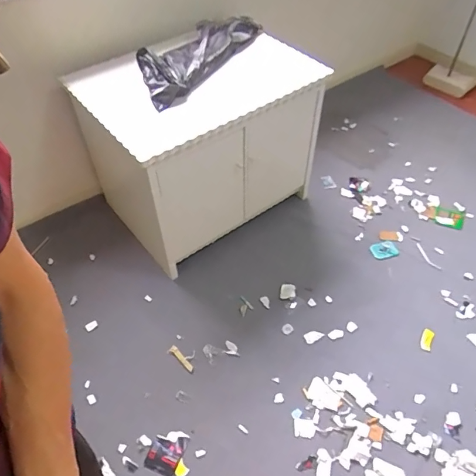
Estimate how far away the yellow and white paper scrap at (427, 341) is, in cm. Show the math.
Edge pixels: (429, 329), (423, 350)
Actual size: about 8.0 cm
Apparent size = sqrt((429 - 423)^2 + (350 - 329)^2) = 22 px
Focal length: about 420 px
Depth = focal length * actual size / apparent size = 420 * 8.0 / 22 = 152.7 cm
